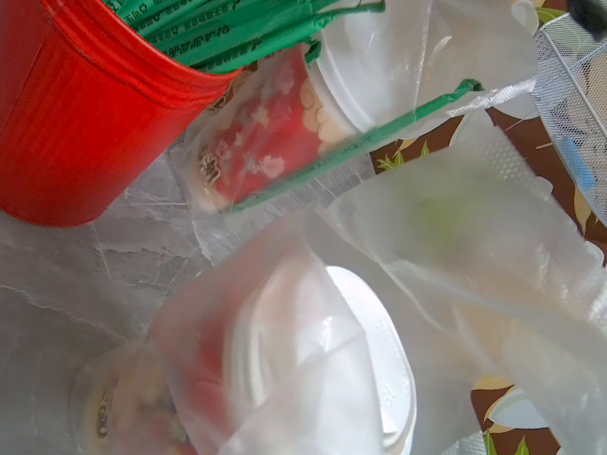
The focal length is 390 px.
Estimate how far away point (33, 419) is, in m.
0.219
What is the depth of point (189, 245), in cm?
34.3
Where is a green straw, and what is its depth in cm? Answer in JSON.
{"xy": [378, 136], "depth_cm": 26.5}
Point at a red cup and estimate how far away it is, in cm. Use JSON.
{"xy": [71, 102], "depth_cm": 17.2}
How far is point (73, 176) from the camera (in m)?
0.215
